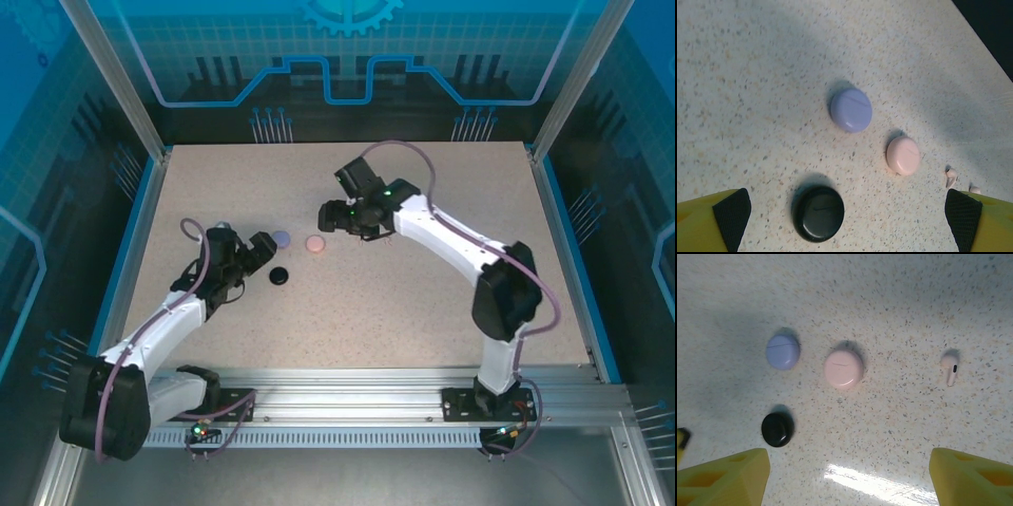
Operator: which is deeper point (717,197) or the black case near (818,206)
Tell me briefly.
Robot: The farther one is the black case near (818,206).
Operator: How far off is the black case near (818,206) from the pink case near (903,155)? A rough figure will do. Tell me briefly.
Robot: I'd say 12 cm.
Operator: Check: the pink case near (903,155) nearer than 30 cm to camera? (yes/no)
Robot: yes
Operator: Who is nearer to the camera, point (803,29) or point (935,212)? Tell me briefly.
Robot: Point (803,29) is in front.
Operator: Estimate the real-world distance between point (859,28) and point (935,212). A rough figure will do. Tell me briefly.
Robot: 28 cm or so.
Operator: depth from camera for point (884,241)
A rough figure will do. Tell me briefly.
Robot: I'd estimate 24 cm.
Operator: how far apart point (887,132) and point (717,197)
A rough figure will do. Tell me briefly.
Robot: About 22 cm, straight-line.
